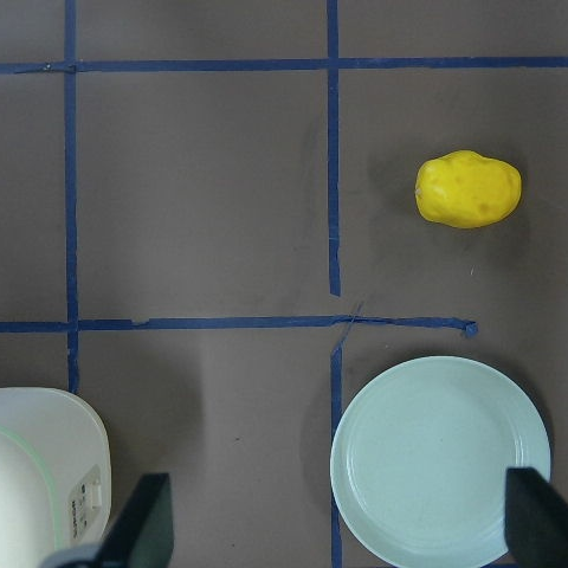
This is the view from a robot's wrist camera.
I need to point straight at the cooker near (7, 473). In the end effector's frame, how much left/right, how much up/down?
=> Left 19.2 cm and down 7.7 cm.
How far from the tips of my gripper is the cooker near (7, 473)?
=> 27.2 cm.
